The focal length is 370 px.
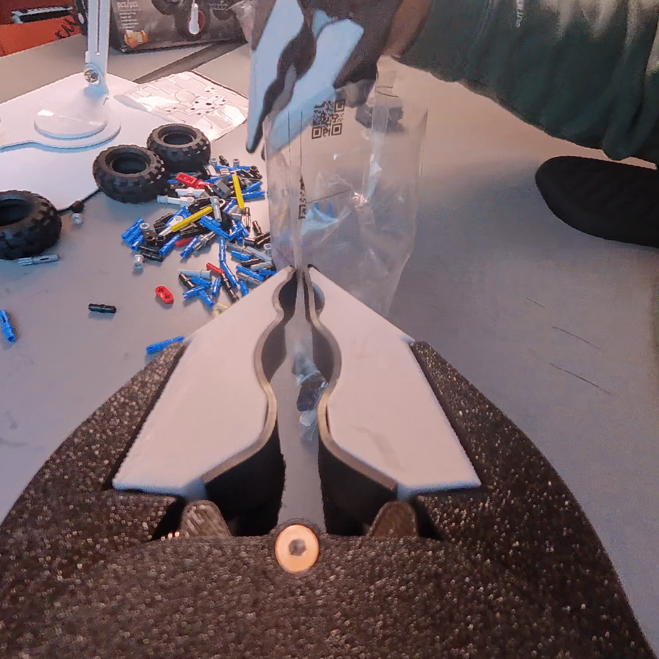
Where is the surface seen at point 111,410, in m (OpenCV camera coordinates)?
(-0.045, 0.017, 0.076)

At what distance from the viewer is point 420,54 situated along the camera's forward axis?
12.64 inches

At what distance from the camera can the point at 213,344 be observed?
0.095 metres

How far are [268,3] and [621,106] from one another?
32.5 cm

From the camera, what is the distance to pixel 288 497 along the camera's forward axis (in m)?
0.197

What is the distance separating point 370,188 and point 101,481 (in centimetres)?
12.5

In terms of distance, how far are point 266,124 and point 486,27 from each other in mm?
211

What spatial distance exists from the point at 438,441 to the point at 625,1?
443 mm

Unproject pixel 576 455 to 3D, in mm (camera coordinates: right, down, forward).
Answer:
(147, 75, 239)

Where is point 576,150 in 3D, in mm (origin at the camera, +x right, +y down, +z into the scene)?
(312, -230, 488)

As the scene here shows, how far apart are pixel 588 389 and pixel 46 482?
0.999 feet

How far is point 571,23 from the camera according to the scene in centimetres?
31.2

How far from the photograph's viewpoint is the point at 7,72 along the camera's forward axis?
388 millimetres

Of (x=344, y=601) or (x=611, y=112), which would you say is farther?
(x=611, y=112)

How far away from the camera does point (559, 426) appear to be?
0.815 feet

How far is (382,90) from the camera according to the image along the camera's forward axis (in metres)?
0.499

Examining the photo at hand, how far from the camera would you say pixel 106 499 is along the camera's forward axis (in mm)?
61

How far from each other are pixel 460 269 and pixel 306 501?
8.70 inches

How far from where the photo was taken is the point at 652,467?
0.242 meters

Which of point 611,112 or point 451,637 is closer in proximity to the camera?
point 451,637

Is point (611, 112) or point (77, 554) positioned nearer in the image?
point (77, 554)
